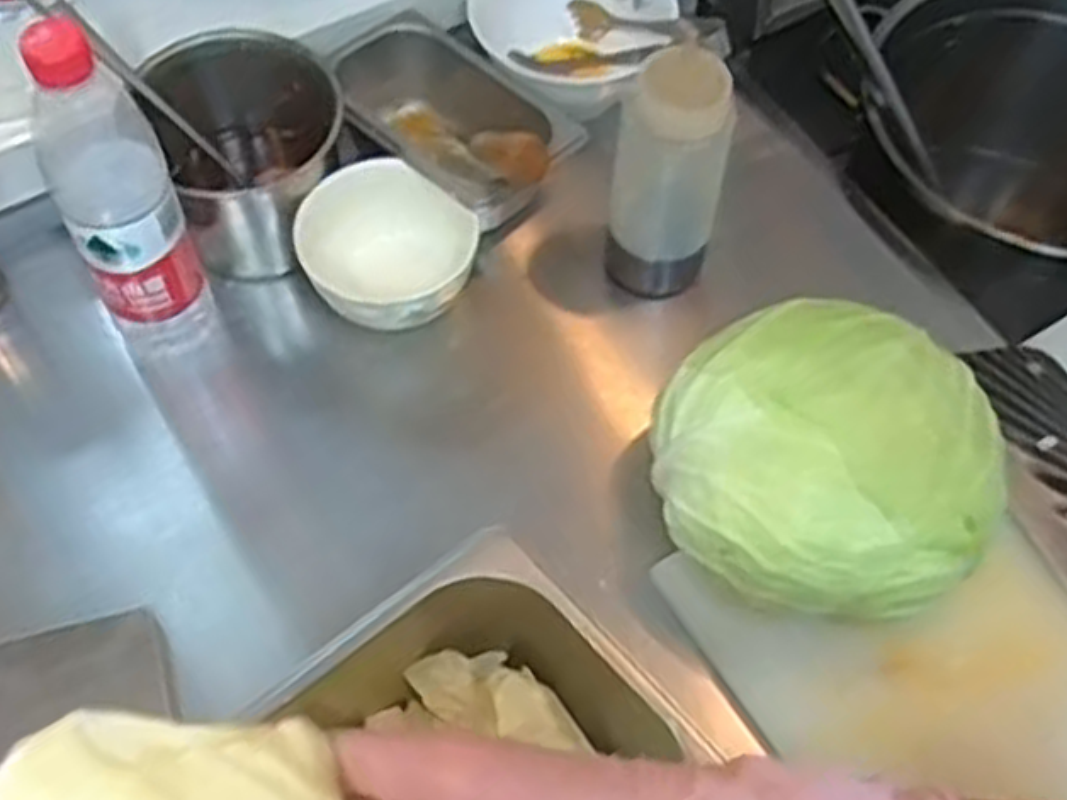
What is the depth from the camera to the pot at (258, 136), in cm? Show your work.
Edges: (246, 31), (246, 282)
Real size across the view ≈ 16.7 cm
Size in pixels = 282 − 31 = 251 px
Focal length ≈ 1190 px
Distance from the camera = focal length × real size ÷ size in pixels = 1190 × 16.7 ÷ 251 = 79.2 cm
